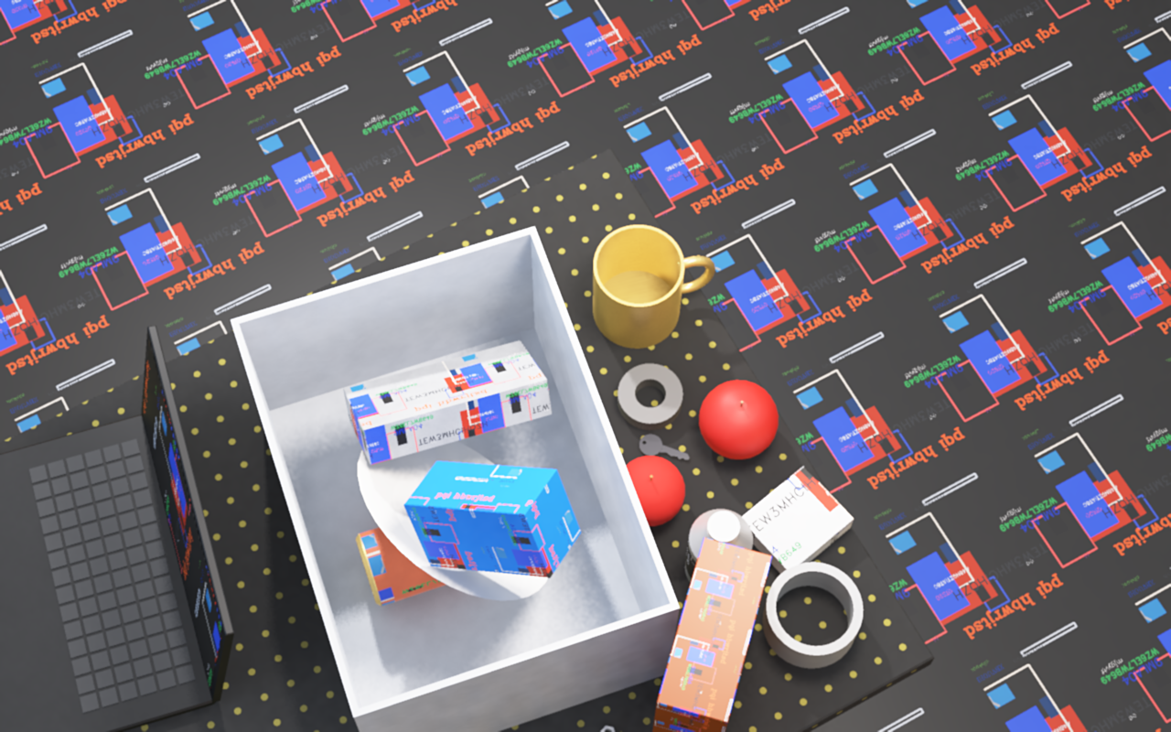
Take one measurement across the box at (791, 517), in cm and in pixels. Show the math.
Real size ≈ 7.7 cm
Edge pixels: (771, 493), (820, 552)
Size in pixels = √((820 − 771)² + (552 − 493)²) = 77 px
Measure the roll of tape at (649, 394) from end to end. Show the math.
Real size ≈ 7.1 cm
Edge pixels: (649, 363), (649, 429)
Size in pixels = 429 − 363 = 66 px
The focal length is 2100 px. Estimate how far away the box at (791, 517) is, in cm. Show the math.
Distance from the camera = focal length × real size ÷ size in pixels = 2100 × 7.7 ÷ 77 = 210.0 cm
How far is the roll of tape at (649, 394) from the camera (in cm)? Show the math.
Distance from the camera = focal length × real size ÷ size in pixels = 2100 × 7.1 ÷ 66 = 225.9 cm
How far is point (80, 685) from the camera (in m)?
2.039
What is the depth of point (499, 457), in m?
2.145
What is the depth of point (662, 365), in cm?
219.0
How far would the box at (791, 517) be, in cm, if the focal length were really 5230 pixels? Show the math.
Distance from the camera = focal length × real size ÷ size in pixels = 5230 × 7.7 ÷ 77 = 523.0 cm
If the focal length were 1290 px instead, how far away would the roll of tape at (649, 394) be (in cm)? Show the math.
Distance from the camera = focal length × real size ÷ size in pixels = 1290 × 7.1 ÷ 66 = 138.8 cm
